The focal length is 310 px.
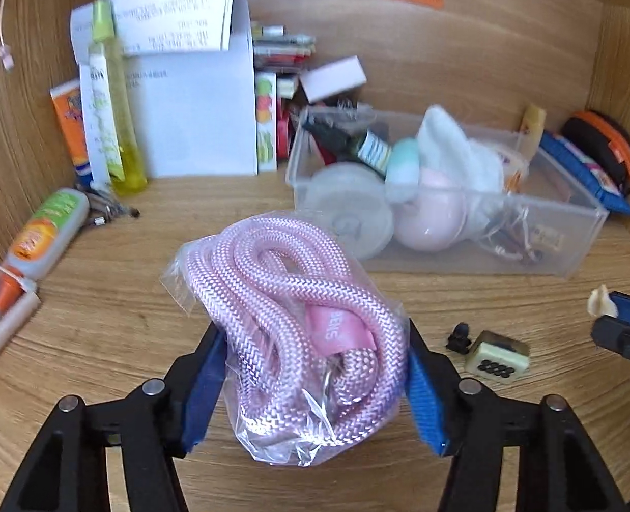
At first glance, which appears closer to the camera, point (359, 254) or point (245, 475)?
point (245, 475)

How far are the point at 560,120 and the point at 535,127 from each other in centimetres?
11.0

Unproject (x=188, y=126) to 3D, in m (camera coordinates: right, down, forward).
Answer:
(-0.136, -0.138, 0.295)

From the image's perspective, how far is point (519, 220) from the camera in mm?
185

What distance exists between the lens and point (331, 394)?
0.304ft

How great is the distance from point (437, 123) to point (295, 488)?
0.265 meters

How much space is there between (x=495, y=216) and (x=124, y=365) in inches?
10.10

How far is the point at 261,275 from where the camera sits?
0.119m

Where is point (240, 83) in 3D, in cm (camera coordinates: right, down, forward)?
(-7.3, -16.9, 26.8)

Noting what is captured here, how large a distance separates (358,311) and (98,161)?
348 mm

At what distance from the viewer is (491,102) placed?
387 mm

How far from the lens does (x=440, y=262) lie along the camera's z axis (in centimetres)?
22.0

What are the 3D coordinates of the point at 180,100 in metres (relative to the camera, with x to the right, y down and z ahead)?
(-0.141, -0.161, 0.276)

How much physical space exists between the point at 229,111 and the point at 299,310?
0.258 meters

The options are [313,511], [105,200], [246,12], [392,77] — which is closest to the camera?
[313,511]

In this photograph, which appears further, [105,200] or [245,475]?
[105,200]

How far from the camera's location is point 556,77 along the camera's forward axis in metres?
0.338

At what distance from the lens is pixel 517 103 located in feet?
1.256

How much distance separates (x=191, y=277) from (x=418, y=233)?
144 mm

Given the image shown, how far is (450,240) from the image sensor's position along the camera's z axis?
0.668 feet

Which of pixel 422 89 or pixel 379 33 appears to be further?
pixel 422 89

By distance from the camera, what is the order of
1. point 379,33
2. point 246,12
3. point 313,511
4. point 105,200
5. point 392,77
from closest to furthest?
point 313,511
point 246,12
point 105,200
point 379,33
point 392,77

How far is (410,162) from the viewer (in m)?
0.204
